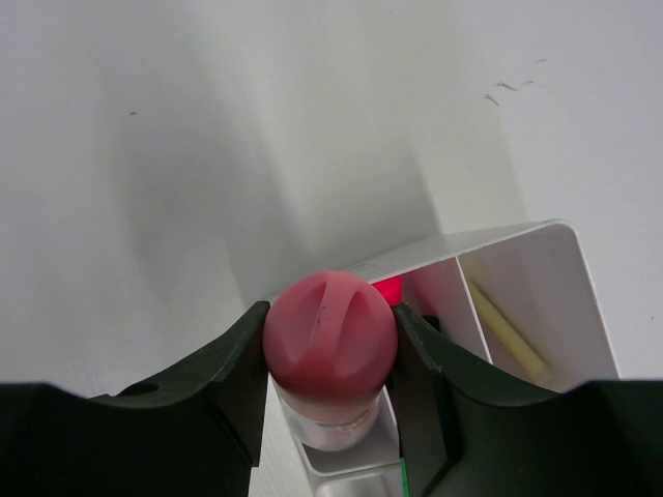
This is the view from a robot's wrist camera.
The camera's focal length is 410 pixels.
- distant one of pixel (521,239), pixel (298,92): pixel (298,92)
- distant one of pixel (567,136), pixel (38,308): pixel (567,136)
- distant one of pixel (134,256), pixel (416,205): pixel (416,205)
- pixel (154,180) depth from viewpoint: 10 inches
